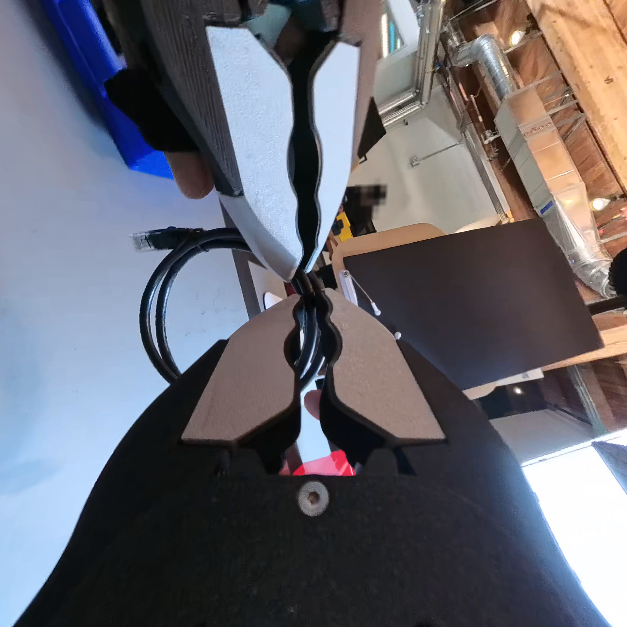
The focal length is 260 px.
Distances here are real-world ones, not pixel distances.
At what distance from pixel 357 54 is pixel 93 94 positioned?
320 millimetres

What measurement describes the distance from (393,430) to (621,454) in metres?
0.40

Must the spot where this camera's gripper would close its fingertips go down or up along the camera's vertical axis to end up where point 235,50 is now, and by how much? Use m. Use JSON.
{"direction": "up", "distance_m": 0.064}

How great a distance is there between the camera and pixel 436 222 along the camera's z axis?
4.37 meters

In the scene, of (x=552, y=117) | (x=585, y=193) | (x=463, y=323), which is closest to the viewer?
(x=463, y=323)

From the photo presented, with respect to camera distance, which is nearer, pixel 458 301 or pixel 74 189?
pixel 74 189

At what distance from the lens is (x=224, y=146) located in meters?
0.08

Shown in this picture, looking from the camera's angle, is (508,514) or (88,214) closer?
(508,514)

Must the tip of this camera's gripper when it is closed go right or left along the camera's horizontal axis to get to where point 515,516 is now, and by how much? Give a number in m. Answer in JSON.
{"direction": "right", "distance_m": 0.039}

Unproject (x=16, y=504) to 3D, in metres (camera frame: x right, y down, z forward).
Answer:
(-0.162, 0.104, 0.143)

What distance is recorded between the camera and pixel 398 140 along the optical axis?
466.7cm

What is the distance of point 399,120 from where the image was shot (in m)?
4.61

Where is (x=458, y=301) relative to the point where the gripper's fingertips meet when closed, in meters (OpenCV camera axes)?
(0.272, -0.014, 0.348)

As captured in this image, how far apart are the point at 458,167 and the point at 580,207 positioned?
2369mm

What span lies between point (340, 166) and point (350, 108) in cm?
2.1

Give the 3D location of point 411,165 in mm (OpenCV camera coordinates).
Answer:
(1708, -2569, 4563)

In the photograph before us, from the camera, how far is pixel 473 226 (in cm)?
420.8

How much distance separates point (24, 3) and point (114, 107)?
0.10 m

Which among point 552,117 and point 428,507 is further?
point 552,117

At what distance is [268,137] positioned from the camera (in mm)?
89

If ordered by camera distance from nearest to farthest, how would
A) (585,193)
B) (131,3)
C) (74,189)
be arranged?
(131,3), (74,189), (585,193)

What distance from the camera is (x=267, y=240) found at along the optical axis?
0.361 feet

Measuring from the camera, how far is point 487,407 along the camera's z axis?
176.63 inches

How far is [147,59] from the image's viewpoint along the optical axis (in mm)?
68

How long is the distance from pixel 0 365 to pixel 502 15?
5.74 metres

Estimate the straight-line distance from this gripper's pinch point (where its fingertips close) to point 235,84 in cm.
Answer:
9.2

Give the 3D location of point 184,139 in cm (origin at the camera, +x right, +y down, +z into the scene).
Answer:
(-4.4, -5.9, 8.9)
